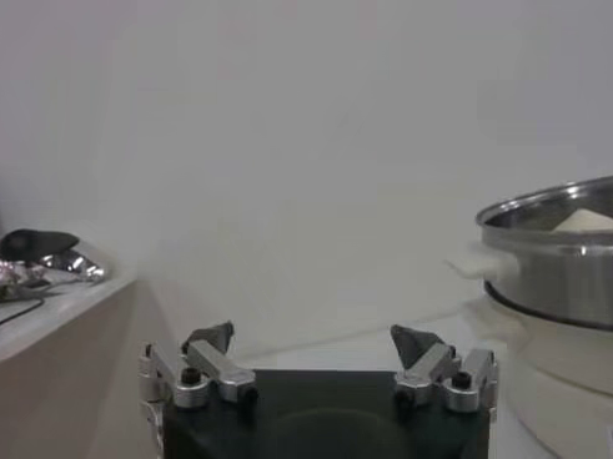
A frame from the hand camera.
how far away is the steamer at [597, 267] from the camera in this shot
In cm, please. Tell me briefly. The steamer at [597, 267] is at a depth of 29.0 cm.
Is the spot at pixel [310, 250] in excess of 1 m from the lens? No
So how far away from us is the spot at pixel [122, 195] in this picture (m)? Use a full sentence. The distance from the camera to the spot at pixel [122, 195] is 0.716 m.
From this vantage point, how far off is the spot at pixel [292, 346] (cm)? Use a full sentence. Seen from the camera, the spot at pixel [292, 346] lies at a depth of 74.7 cm.
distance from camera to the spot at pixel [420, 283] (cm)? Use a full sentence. The spot at pixel [420, 283] has a depth from the camera of 72.8 cm.
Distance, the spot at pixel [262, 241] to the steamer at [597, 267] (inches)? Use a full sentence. The segment joining the spot at pixel [262, 241] and the steamer at [597, 267] has a length of 20.4 in.
